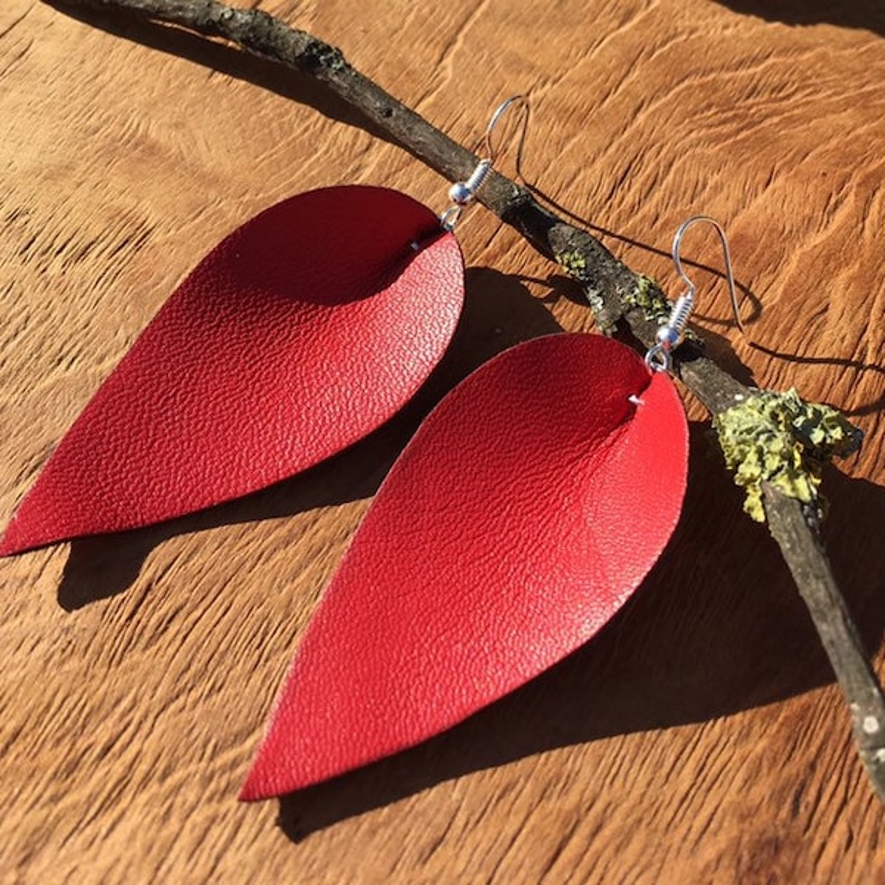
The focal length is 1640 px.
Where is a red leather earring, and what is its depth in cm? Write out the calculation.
Pixel: (488, 550)
Opposite edges: (258, 798), (692, 219)
Apparent size = sqrt((692 - 258)^2 + (798 - 219)^2) = 724 px
Actual size ≈ 8.3 cm
Distance = focal length * actual size / apparent size = 1640 * 8.3 / 724 = 18.8 cm
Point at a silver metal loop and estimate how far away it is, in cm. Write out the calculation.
Pixel: (688, 298)
Opposite edges: (661, 370), (716, 220)
Apparent size = sqrt((716 - 661)^2 + (370 - 220)^2) = 160 px
Actual size ≈ 1.9 cm
Distance = focal length * actual size / apparent size = 1640 * 1.9 / 160 = 19.5 cm
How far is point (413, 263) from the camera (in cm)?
20.9
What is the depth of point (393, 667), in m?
0.18
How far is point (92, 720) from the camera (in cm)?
18.4
